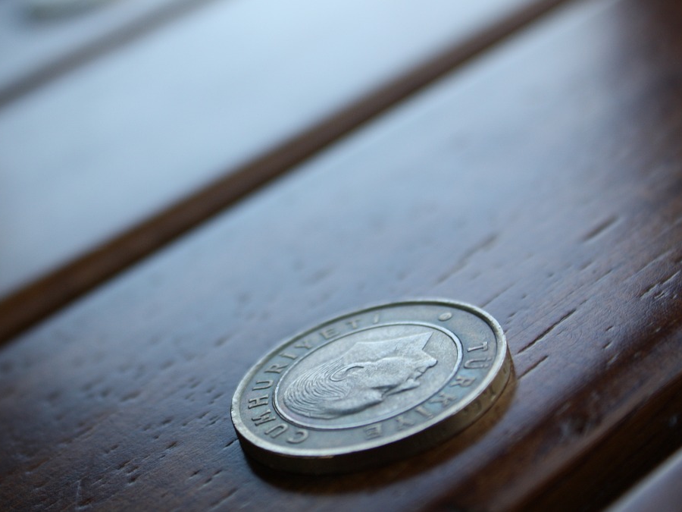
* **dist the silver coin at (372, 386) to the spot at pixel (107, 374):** 3.8 centimeters
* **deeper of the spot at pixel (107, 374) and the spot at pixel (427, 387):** The spot at pixel (107, 374)
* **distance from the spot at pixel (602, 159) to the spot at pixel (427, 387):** 4.7 centimeters
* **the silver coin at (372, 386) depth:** 14.6 centimeters
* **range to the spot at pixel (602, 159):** 18.0 centimeters
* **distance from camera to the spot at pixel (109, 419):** 16.3 centimeters
